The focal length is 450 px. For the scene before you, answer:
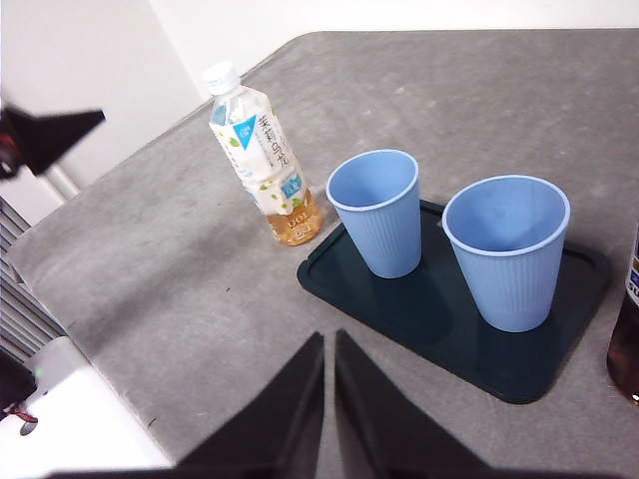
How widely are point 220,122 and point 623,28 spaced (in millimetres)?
567

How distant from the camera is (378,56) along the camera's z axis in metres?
0.791

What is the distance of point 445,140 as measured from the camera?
563 mm

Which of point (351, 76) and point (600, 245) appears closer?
point (600, 245)

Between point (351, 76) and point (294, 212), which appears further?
point (351, 76)

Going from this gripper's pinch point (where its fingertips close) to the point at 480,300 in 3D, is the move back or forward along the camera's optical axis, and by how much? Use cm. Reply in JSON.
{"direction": "forward", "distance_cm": 22.3}

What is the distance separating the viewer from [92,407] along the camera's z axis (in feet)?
1.466

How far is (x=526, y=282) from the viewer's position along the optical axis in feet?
1.005

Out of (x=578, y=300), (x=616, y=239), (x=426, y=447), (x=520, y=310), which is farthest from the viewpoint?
(x=616, y=239)

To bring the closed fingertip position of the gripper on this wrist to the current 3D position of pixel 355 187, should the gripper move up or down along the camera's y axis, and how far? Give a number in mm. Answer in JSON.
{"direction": "up", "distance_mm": 77}

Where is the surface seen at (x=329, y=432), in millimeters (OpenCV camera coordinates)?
(2, 152, 351)

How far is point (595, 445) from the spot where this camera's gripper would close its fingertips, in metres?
0.260

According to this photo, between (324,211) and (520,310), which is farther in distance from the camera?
(324,211)

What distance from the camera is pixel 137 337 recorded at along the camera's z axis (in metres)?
0.495

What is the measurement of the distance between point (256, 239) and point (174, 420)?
223mm

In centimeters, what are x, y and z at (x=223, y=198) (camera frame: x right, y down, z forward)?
(-14.8, -5.7, 63.8)

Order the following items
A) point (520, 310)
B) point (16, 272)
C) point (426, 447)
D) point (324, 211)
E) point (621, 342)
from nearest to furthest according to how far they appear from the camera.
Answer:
point (426, 447) < point (621, 342) < point (520, 310) < point (324, 211) < point (16, 272)

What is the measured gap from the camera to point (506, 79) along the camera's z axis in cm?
61.4

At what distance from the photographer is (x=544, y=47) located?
2.102 feet

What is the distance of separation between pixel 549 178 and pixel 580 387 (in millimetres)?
228

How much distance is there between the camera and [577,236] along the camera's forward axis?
404 mm

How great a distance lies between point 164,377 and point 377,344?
0.215 metres

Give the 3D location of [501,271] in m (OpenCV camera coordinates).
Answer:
(0.117, 0.023, 0.302)

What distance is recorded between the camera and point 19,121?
34.7 centimetres

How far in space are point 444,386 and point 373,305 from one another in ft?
0.323

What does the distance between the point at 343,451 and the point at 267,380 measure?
317 mm

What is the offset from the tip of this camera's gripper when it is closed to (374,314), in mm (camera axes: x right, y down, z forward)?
(42, 40, 286)
